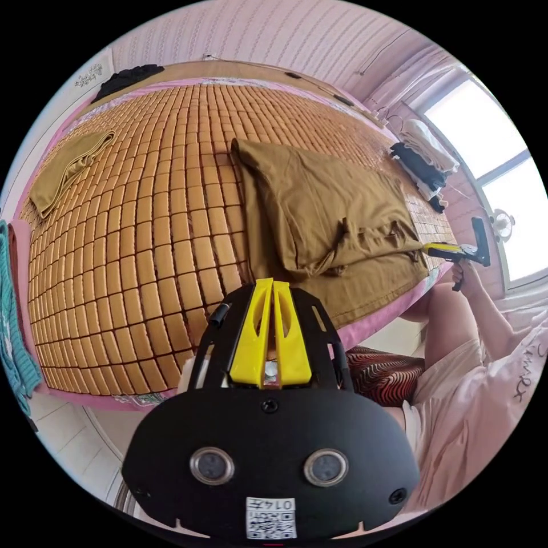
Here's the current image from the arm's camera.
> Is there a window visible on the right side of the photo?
Yes, a bright window is visible on the right side.
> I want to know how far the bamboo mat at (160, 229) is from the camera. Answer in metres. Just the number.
0.188
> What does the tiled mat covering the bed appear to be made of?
It appears to be made of small bamboo or wooden tiles.
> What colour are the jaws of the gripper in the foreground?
Bright yellow
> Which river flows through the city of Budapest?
The Danube
